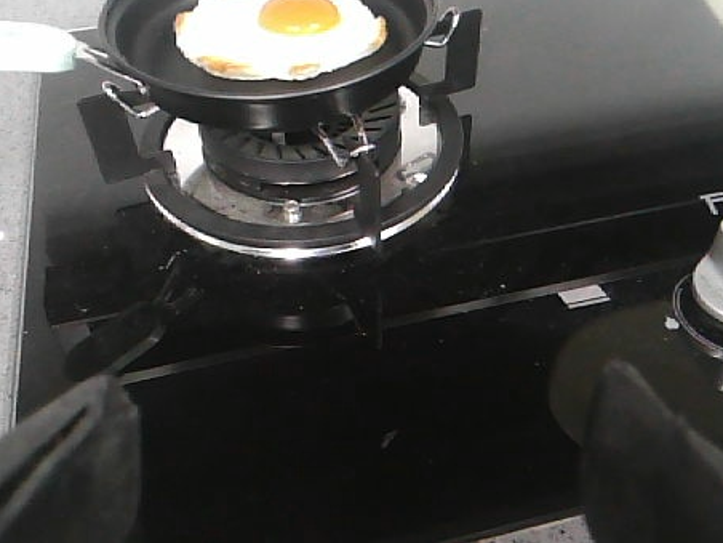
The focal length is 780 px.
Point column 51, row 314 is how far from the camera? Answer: 36.8 cm
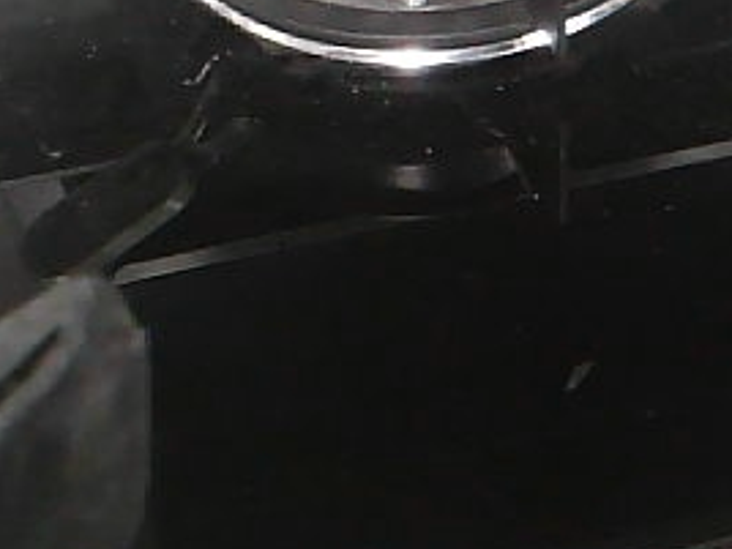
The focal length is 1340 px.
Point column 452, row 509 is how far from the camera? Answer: 30.0 cm
